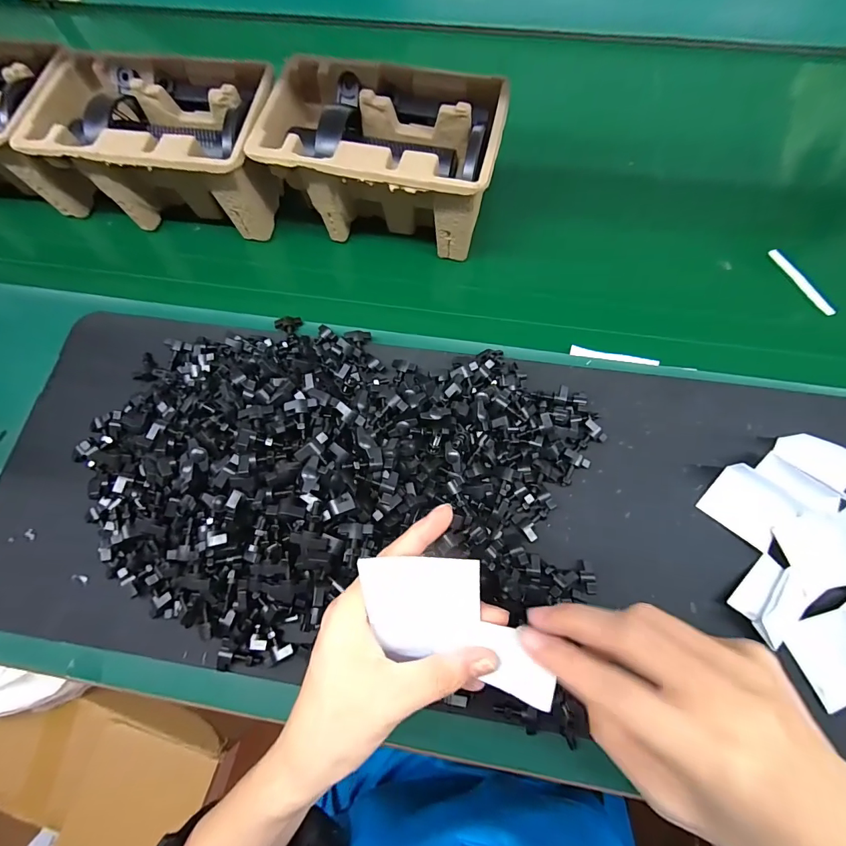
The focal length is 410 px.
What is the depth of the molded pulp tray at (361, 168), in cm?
42.8
